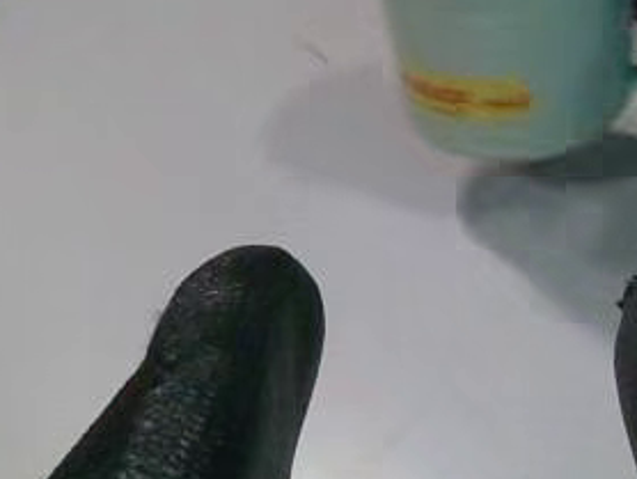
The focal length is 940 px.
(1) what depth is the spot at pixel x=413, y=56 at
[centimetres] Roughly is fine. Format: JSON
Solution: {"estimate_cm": 28}
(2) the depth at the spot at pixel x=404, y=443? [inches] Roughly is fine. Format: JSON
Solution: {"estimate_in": 10}
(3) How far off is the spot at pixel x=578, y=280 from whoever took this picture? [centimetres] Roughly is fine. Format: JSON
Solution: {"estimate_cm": 29}
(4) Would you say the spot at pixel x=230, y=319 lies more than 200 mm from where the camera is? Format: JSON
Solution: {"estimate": false}
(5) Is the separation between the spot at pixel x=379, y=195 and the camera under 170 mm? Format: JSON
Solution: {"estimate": false}
